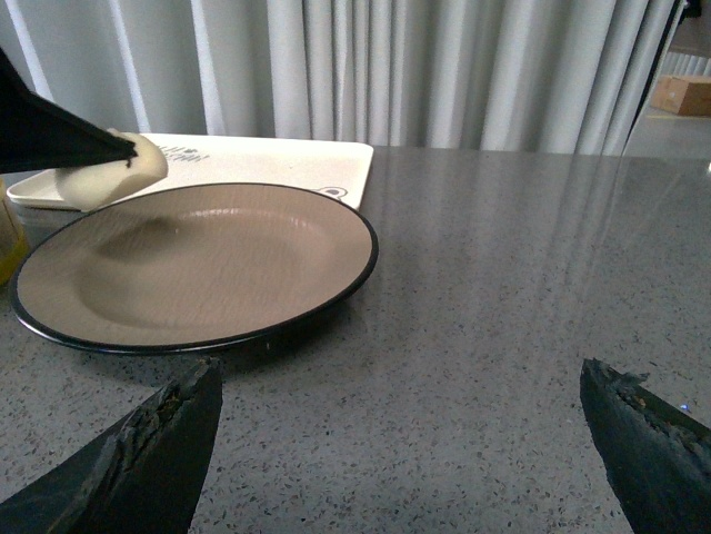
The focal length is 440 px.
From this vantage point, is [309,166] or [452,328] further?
[309,166]

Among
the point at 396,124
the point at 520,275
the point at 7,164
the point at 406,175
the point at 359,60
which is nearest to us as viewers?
the point at 7,164

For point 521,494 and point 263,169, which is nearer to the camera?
point 521,494

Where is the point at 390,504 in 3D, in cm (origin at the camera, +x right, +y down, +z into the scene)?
(1.5, 10.0, 19.0)

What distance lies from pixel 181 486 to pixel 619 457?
85 millimetres

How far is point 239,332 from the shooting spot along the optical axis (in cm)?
21.3

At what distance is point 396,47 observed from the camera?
0.63 m

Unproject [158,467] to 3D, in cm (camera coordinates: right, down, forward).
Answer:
(-3.3, 3.3, 7.4)

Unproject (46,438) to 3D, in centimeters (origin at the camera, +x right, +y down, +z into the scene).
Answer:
(-15.3, 8.2, 21.6)

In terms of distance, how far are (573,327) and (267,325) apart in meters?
0.21

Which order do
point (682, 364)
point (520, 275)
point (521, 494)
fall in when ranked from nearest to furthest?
point (521, 494) < point (682, 364) < point (520, 275)

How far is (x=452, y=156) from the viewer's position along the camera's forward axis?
2.155 feet

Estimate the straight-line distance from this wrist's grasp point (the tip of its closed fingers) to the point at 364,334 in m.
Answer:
0.19

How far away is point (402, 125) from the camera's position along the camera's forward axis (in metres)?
0.69

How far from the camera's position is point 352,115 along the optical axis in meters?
0.69

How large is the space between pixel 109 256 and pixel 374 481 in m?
0.24

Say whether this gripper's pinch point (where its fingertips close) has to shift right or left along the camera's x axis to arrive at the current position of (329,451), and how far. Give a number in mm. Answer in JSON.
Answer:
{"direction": "left", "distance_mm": 21}

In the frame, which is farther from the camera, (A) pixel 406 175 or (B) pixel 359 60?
(B) pixel 359 60

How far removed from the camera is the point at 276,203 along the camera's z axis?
0.37m

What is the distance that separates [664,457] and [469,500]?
0.13 m

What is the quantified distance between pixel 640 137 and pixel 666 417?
2.444 ft

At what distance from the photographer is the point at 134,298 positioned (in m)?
0.29

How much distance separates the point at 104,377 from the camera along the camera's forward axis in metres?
0.25

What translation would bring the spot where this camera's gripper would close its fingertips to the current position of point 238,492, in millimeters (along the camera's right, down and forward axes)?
(-60, 74, 93)

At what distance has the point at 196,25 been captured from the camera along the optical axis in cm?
62.5

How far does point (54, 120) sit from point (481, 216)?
37.6 centimetres

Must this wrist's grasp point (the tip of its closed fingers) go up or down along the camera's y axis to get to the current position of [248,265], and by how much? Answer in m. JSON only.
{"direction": "up", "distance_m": 0.028}
